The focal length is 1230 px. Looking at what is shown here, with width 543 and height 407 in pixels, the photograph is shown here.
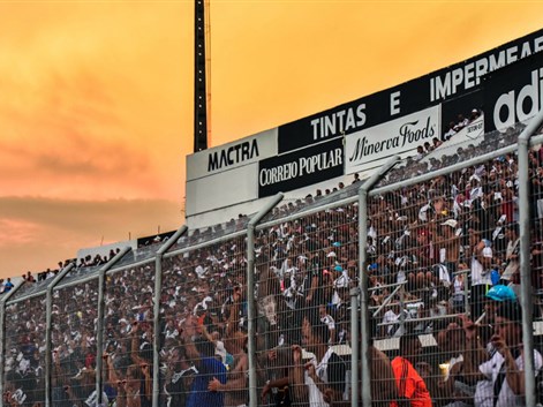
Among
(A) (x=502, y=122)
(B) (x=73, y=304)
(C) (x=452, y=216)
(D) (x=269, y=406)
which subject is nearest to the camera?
(C) (x=452, y=216)

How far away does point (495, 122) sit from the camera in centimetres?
2445

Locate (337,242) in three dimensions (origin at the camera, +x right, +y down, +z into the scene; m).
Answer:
(0.52, 0.31, 9.66)

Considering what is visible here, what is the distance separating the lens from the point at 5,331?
16447 millimetres

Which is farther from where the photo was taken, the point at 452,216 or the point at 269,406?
the point at 269,406

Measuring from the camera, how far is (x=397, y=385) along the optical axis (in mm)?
8906

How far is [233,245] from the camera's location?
11267mm

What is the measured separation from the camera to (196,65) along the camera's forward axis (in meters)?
55.5

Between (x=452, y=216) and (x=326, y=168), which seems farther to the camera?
(x=326, y=168)

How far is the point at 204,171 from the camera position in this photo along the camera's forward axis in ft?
131

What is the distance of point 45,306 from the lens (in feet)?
49.9

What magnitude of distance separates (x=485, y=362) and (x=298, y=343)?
7.67 ft

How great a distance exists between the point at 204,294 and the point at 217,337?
1.60 ft

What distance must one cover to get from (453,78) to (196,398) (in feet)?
59.6

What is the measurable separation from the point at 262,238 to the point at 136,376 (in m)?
2.82

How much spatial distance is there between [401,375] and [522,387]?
1349mm

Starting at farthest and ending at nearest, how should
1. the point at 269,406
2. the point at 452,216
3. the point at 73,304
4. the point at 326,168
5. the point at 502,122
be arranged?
the point at 326,168
the point at 502,122
the point at 73,304
the point at 269,406
the point at 452,216

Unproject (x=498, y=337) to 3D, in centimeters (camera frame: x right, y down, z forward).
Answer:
(146, 86, 786)

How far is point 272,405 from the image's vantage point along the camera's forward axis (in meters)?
10.3

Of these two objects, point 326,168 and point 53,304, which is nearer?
point 53,304

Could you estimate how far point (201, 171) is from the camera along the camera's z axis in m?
40.1

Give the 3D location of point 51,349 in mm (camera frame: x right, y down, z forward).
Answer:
(-2665, 1772, 14906)

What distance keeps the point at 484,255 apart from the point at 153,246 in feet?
19.5
